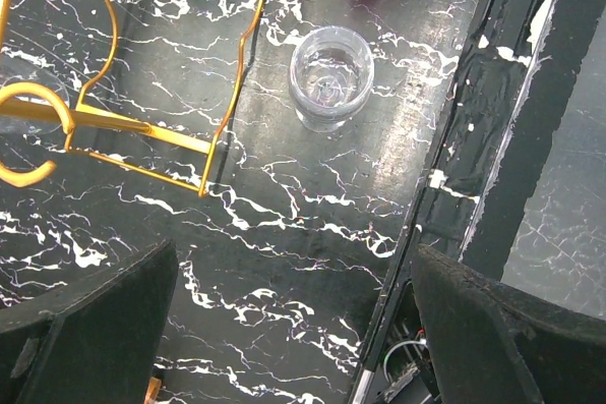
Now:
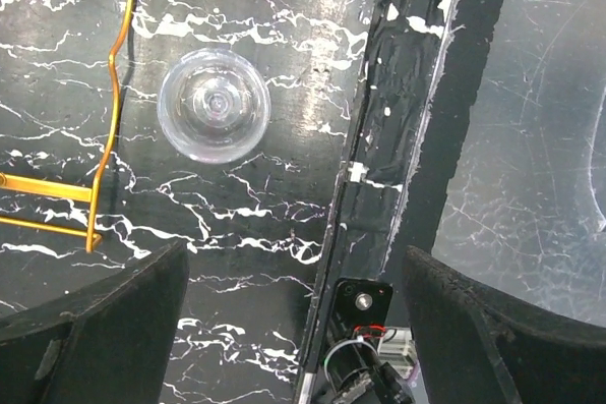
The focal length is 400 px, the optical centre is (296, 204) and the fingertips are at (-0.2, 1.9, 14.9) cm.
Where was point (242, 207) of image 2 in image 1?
[330, 194]
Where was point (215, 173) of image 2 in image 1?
[311, 161]
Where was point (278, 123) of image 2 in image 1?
[370, 125]
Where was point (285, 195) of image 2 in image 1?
[368, 190]
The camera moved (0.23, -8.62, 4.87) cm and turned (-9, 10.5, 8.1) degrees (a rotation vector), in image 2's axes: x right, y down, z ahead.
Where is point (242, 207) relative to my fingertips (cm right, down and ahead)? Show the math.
Same point in image 1: (330, 194)
Lens distortion: small
Without the rotation = (330, 194) rotated by (9, -10.5, -8.1) degrees = (250, 131)
Shift in y = 131 - 207 = -76 px
Pixels from centre = 131 - 204 = -73 px
Depth = (focal length · move down - pixels from centre · move ahead) / shift = (400 · (-8.62) - (-73) · 4.87) / (-76) = (-3448 - (-355.51)) / (-76) = -3092.49 / (-76) = 40.7 cm
Right of the camera = (x - centre x) · depth / focal length = (242 - 296) · 40.7 / 400 = -5.5 cm
Down from the camera = (y - centre y) · depth / focal length = (207 - 204) · 40.7 / 400 = 0.3 cm
From the fingertips = (right, down, depth) - fingertips = (-5.5, 0.3, 40.7) - (-0.2, 1.9, 14.9) = (-5.3, -1.6, 25.8) cm
Between the fingers? no
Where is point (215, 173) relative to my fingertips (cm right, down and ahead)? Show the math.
Same point in image 1: (311, 161)
Lens distortion: small
Without the rotation = (311, 161) rotated by (9, -10.5, -8.1) degrees = (226, 98)
Shift in y = 98 - 173 = -75 px
Pixels from centre = 98 - 204 = -106 px
Depth = (focal length · move down - pixels from centre · move ahead) / shift = (400 · (-8.62) - (-106) · 4.87) / (-75) = (-3448 - (-516.22)) / (-75) = -2931.78 / (-75) = 39.1 cm
Right of the camera = (x - centre x) · depth / focal length = (215 - 296) · 39.1 / 400 = -7.9 cm
Down from the camera = (y - centre y) · depth / focal length = (173 - 204) · 39.1 / 400 = -3.0 cm
From the fingertips = (right, down, depth) - fingertips = (-7.9, -3.0, 39.1) - (-0.2, 1.9, 14.9) = (-7.7, -4.9, 24.2) cm
Between the fingers? no
